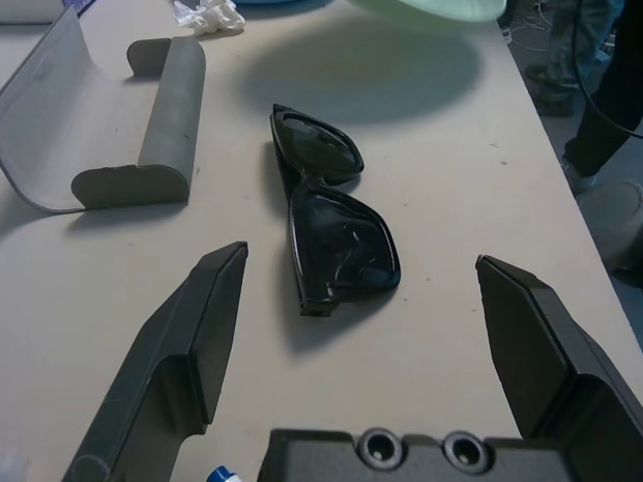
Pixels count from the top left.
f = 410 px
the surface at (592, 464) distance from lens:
7.7 centimeters
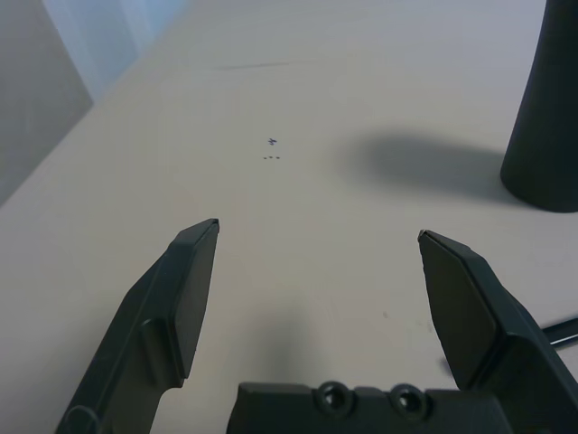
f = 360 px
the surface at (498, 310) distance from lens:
8.2 centimeters
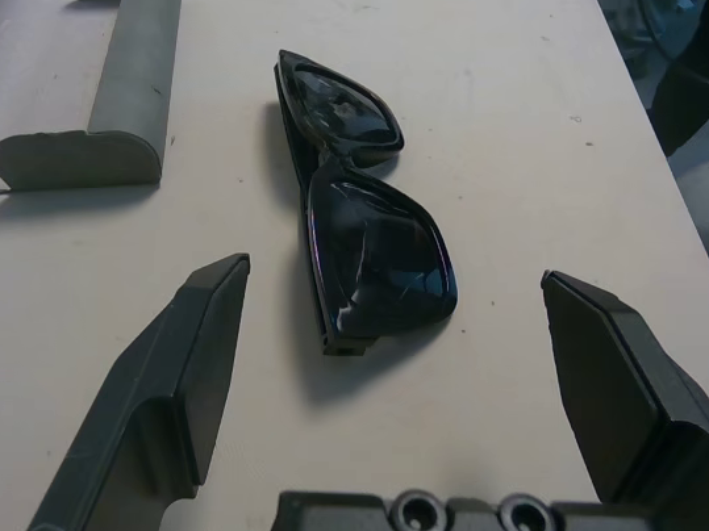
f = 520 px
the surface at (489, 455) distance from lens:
16.8 centimeters
